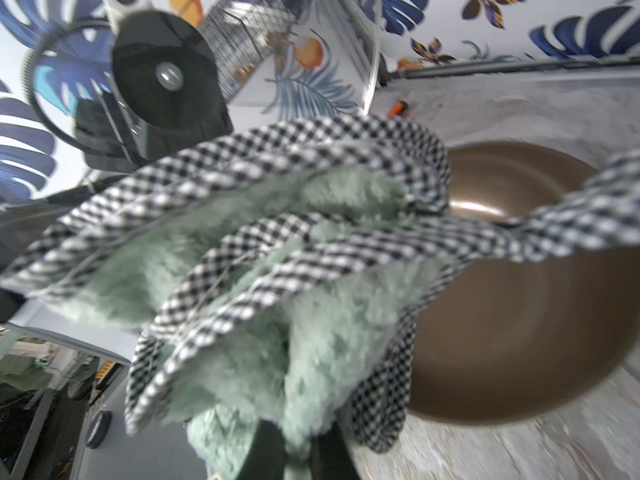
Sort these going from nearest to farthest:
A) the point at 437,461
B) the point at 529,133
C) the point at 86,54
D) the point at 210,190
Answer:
1. the point at 210,190
2. the point at 437,461
3. the point at 529,133
4. the point at 86,54

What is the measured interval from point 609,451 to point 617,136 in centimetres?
32.7

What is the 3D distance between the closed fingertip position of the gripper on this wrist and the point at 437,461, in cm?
28.2

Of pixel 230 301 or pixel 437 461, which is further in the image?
pixel 437 461

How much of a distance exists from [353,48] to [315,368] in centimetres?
87.7

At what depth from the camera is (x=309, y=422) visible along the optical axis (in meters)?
0.067

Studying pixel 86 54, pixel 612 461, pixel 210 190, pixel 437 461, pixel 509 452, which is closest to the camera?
pixel 210 190

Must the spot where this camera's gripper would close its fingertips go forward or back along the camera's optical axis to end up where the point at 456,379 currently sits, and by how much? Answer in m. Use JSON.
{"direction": "forward", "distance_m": 0.192}

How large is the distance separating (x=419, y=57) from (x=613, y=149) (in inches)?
18.22

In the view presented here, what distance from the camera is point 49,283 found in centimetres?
5.8

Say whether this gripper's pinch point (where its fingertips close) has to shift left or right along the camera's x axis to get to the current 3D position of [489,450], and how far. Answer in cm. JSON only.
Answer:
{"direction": "right", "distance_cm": 16.7}

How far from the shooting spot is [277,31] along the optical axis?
55.7 cm

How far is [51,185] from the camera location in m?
0.542

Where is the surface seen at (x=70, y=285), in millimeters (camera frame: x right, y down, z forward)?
(-60, 10, 61)

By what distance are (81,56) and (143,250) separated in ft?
2.282

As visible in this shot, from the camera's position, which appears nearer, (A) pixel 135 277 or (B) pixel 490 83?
(A) pixel 135 277

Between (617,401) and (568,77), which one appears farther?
(568,77)

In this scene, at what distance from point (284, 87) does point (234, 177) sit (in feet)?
2.543

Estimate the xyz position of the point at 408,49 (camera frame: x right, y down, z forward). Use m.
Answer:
(0.212, -0.433, 0.667)

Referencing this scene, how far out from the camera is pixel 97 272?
63mm

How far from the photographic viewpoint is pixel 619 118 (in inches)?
14.38

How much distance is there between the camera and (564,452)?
24.8 centimetres

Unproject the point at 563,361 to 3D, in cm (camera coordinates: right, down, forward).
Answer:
(19.9, 9.3, 23.9)

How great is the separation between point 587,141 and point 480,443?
1.211ft

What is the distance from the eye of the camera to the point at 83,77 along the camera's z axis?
0.506 meters

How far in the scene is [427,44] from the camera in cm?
62.2

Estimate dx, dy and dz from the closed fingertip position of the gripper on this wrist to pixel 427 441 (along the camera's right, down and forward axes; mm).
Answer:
(121, 152, 205)
